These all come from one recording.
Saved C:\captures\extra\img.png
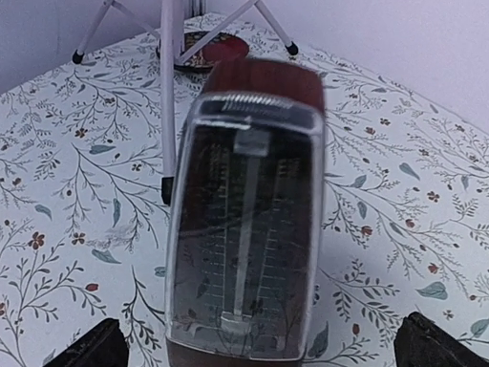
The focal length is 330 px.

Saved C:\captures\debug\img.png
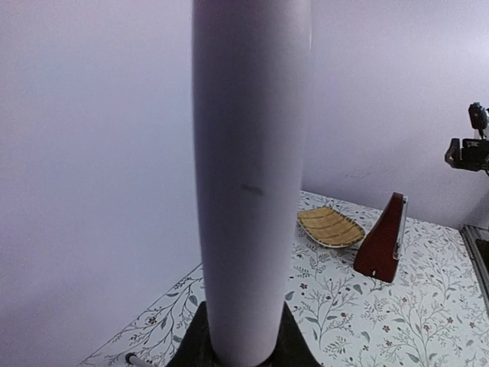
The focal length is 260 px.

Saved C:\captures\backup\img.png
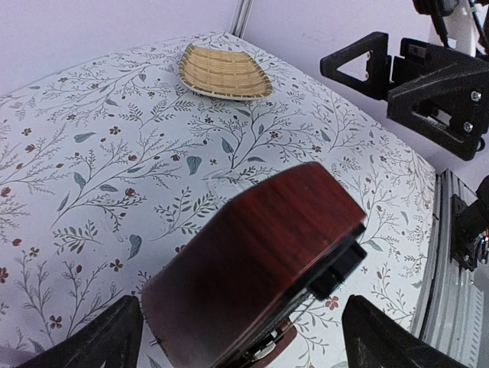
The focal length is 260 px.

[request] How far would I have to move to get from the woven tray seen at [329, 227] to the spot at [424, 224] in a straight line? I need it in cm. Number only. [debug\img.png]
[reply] 38.4
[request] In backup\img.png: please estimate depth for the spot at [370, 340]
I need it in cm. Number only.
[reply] 7.0
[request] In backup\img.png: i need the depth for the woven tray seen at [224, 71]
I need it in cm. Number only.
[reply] 49.0
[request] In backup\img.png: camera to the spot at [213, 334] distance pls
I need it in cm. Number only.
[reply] 7.7
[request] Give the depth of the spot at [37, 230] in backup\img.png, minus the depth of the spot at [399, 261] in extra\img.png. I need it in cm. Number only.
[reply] -6.2
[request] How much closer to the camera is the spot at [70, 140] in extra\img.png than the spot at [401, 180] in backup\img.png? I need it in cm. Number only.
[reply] 6.9
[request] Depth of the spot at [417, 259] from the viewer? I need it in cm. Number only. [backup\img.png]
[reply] 32.1
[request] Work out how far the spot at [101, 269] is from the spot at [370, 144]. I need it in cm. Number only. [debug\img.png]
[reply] 90.0
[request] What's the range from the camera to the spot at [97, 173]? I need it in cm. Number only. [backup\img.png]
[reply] 27.9
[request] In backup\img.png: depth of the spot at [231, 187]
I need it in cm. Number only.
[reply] 32.1
